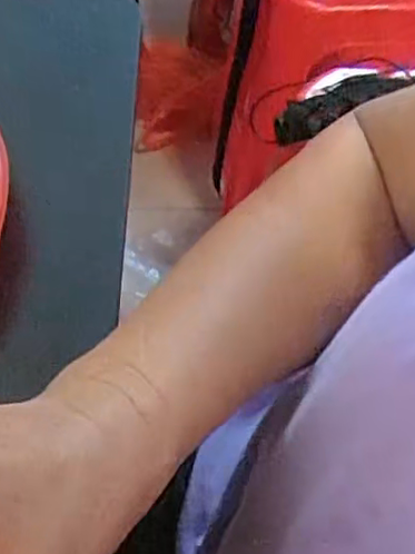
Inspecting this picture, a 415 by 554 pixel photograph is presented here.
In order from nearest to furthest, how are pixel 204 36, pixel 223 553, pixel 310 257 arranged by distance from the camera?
pixel 310 257 → pixel 223 553 → pixel 204 36

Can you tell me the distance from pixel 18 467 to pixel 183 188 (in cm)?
133.5

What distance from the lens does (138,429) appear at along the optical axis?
22.2 centimetres

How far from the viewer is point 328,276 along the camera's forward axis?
0.310 meters

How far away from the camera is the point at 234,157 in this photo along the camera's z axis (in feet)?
3.605

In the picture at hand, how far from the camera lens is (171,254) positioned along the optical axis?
1.218m

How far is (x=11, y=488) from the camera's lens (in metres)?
0.178

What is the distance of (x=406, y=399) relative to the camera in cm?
22.1

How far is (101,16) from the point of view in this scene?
0.447 meters

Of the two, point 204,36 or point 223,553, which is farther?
point 204,36

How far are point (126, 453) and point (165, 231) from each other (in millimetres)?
985

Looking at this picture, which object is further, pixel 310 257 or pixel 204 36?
pixel 204 36

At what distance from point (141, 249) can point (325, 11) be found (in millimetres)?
489

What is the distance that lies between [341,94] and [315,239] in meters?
0.519

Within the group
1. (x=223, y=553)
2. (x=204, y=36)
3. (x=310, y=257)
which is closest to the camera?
(x=310, y=257)

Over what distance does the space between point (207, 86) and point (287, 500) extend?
42.86 inches

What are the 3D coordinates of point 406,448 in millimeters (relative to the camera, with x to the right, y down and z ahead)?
(60, 52, 219)

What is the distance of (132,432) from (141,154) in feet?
3.953

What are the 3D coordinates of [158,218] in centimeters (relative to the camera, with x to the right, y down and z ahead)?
(-8.4, -9.9, 118.4)

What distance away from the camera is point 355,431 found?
240 millimetres

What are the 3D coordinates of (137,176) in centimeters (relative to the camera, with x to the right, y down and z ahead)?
(-14.5, -20.6, 143.0)

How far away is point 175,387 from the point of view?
0.788ft
